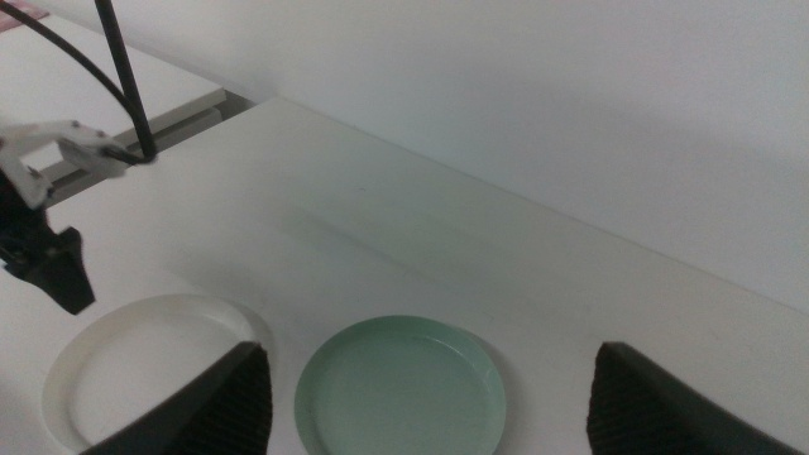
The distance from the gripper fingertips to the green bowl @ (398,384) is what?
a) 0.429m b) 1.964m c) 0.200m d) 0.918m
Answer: a
